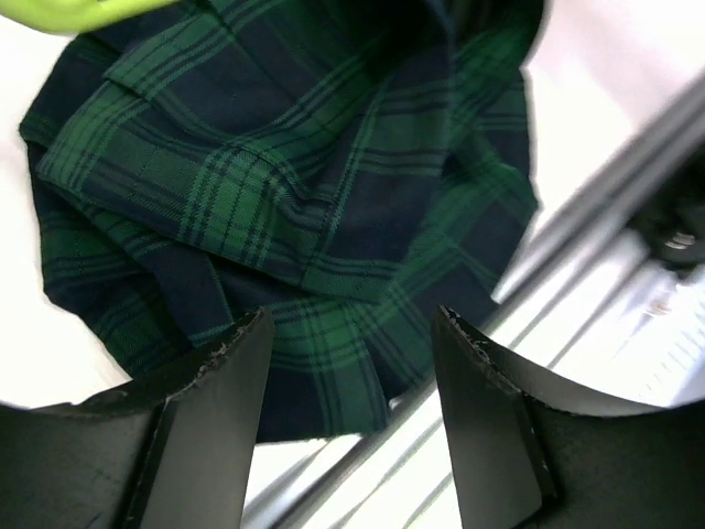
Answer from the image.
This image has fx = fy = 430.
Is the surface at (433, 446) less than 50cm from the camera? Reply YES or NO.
YES
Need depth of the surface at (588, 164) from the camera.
The surface at (588, 164) lies at roughly 33.5cm from the camera.
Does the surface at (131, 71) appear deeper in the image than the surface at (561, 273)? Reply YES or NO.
NO
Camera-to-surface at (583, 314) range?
The surface at (583, 314) appears at a camera distance of 30.8cm.
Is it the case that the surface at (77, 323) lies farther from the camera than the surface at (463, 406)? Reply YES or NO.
YES
